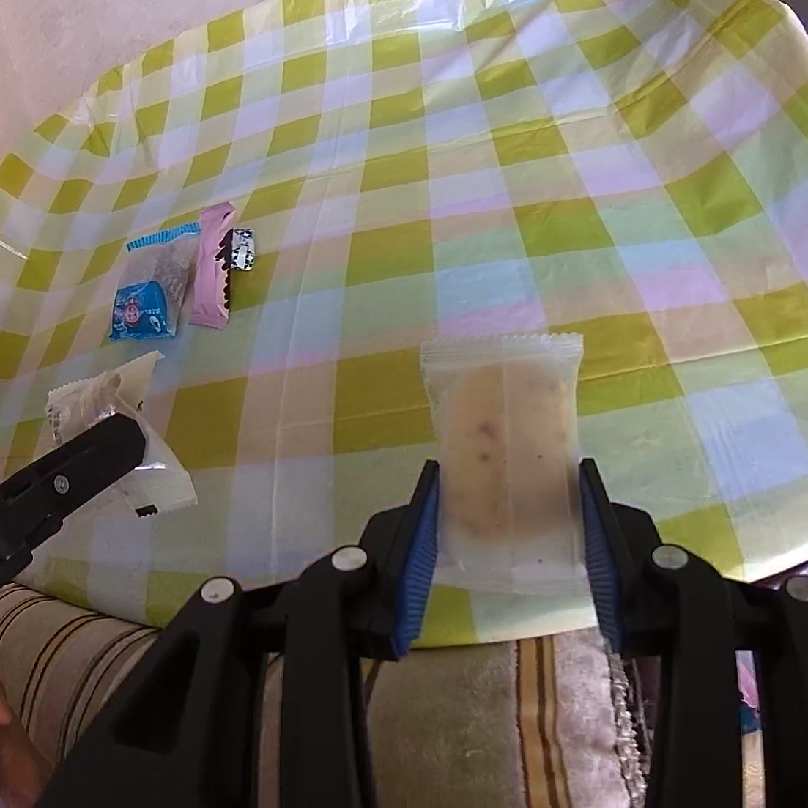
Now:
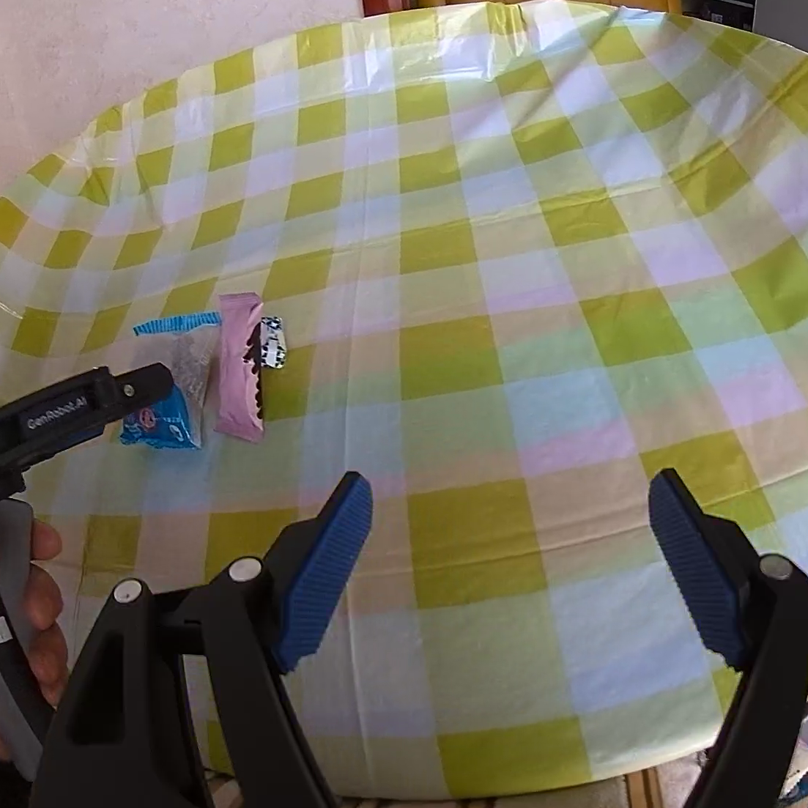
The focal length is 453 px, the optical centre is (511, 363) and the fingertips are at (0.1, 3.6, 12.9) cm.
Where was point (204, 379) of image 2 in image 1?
[184, 282]
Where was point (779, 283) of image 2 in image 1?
[710, 193]
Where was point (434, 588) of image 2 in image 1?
[349, 436]
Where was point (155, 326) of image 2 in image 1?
[145, 241]
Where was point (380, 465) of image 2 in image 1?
[319, 339]
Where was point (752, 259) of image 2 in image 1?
[685, 174]
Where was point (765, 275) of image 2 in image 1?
[697, 187]
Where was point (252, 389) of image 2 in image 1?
[221, 283]
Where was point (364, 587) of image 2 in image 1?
[290, 437]
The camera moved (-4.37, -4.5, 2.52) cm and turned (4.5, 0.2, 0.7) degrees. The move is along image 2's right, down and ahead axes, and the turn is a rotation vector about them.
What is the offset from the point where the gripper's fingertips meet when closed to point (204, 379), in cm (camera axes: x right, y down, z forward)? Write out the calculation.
Same point in image 1: (184, 282)
Lens distortion: too large to triangulate
Estimated depth ≈ 23.2 cm
Right of the camera ≈ -18.9 cm
Down from the camera ≈ 1.0 cm
From the fingertips = (right, down, depth) - fingertips = (-18.9, 1.0, 23.2) - (0.1, 3.6, 12.9) = (-19.0, -2.6, 10.3) cm
Between the fingers? no
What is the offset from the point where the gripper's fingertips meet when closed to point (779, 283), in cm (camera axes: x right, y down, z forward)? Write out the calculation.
Same point in image 1: (710, 193)
Lens distortion: too large to triangulate
Estimated depth ≈ 26.6 cm
Right of the camera ≈ 18.3 cm
Down from the camera ≈ -5.5 cm
From the fingertips = (right, down, depth) - fingertips = (18.3, -5.5, 26.6) - (0.1, 3.6, 12.9) = (18.2, -9.1, 13.7) cm
Between the fingers? no
